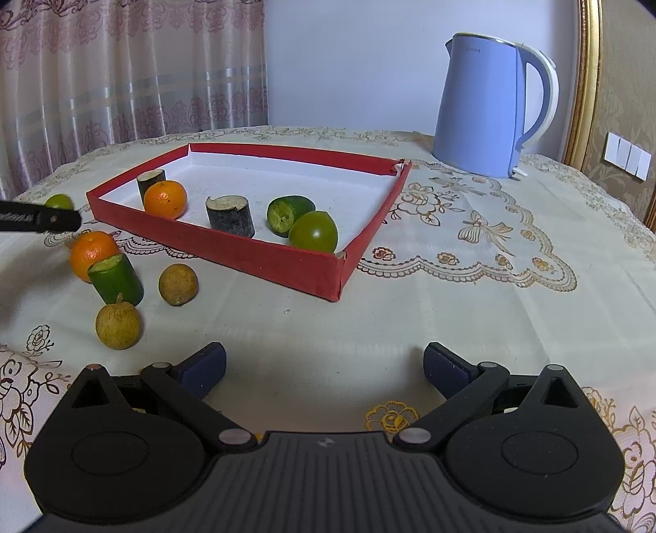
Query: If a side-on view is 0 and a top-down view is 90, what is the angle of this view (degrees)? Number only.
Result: 37
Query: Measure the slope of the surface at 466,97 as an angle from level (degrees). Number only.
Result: 84
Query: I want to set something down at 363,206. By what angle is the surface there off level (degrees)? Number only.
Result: 3
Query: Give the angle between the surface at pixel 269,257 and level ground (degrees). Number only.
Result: 83
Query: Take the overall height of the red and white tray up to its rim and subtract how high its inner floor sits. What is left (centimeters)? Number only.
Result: 3.1
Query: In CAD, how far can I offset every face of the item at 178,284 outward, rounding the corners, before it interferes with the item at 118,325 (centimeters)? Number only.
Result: 2.4
